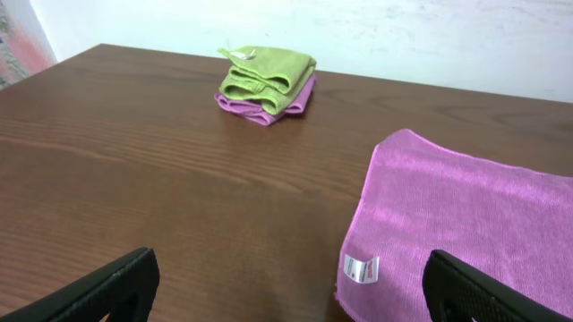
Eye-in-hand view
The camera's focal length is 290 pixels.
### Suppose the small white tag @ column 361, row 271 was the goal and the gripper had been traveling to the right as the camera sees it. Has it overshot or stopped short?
Stopped short.

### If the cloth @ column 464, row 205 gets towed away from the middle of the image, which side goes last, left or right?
Left.

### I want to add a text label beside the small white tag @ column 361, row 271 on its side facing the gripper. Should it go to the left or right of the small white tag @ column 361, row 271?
Left.

